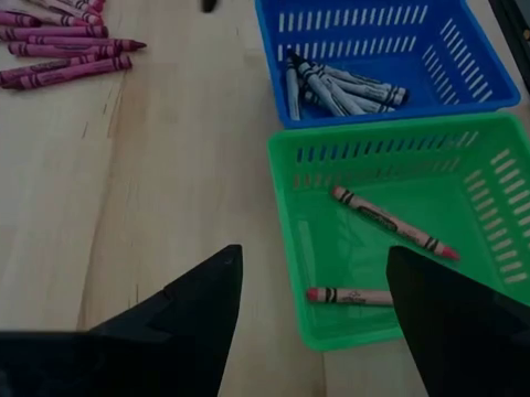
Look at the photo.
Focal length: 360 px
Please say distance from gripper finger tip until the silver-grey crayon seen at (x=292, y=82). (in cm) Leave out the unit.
18.9
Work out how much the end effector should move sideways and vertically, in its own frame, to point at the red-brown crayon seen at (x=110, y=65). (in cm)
left by 14.7, then up by 6.1
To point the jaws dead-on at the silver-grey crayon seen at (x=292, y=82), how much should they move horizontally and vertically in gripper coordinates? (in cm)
left by 0.6, then up by 4.8
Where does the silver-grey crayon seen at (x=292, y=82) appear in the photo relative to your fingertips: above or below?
above
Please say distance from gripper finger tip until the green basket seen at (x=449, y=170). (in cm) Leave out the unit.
17.9
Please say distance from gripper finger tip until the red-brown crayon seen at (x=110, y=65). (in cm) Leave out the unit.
25.4
